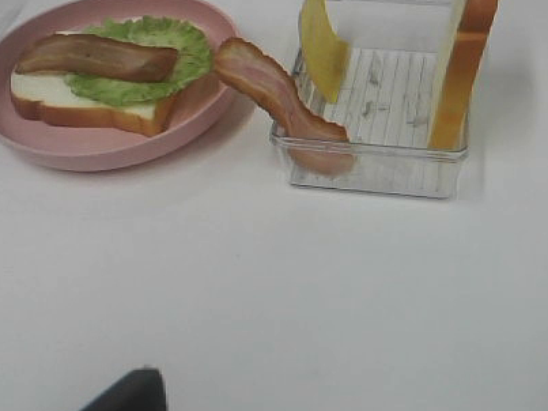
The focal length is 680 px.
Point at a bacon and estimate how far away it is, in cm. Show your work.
Pixel: (72, 53)
Endpoints: (25, 51), (174, 62)
Size in the image = √((174 − 25)² + (62 − 51)²) = 149 px
Real size ≈ 12.1 cm
Depth = focal length × real size / size in the image = 680 × 12.1 / 149 = 55.2 cm
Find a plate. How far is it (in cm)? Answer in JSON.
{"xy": [70, 149], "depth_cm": 50.9}
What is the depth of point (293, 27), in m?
0.616
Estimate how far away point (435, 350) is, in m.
0.400
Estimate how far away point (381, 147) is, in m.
0.448
